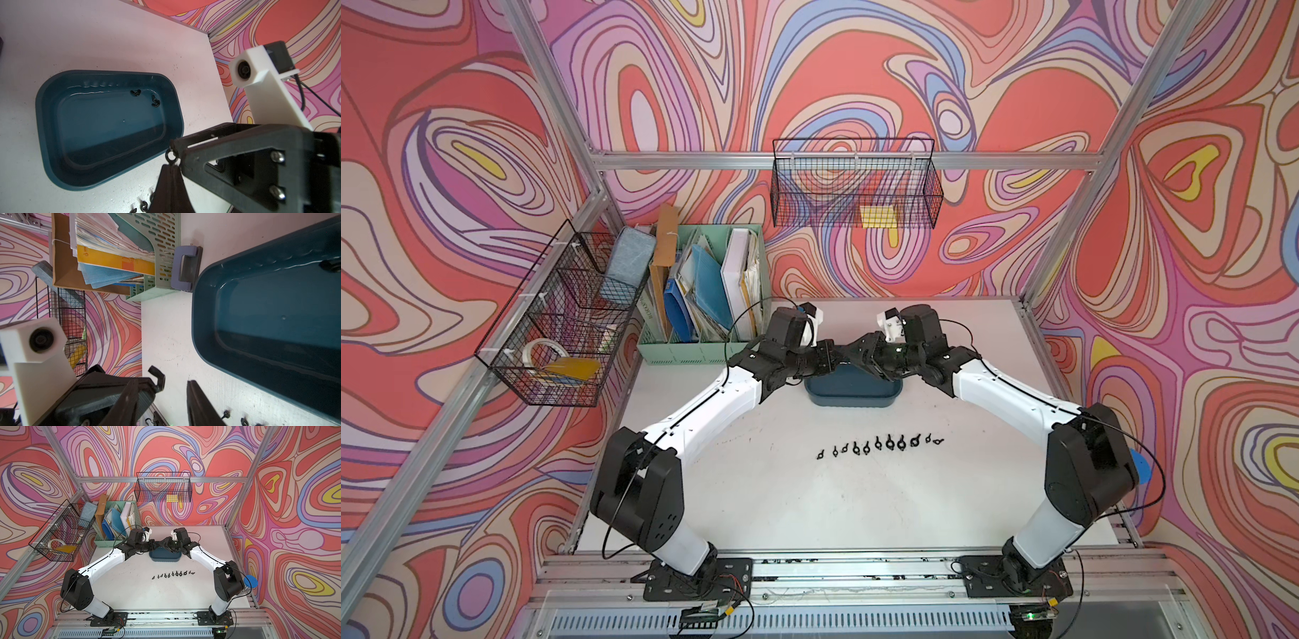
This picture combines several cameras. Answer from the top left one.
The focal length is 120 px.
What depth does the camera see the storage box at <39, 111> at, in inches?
5.8 inches.
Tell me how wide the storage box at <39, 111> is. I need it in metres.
0.162 metres.
